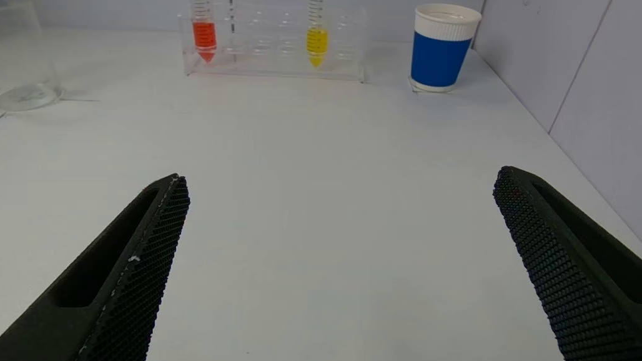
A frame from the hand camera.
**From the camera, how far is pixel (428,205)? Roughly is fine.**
13 in

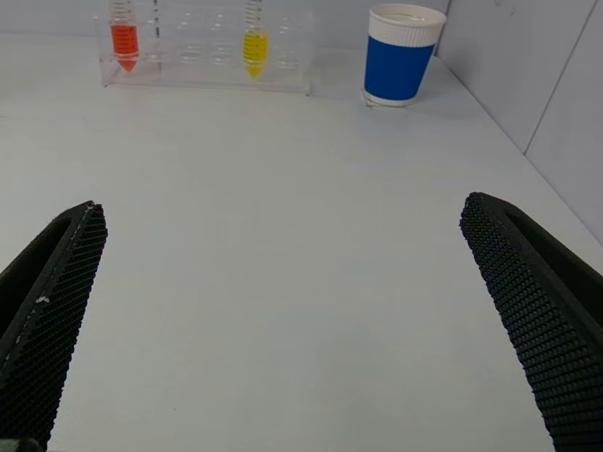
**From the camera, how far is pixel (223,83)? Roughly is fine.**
21 in

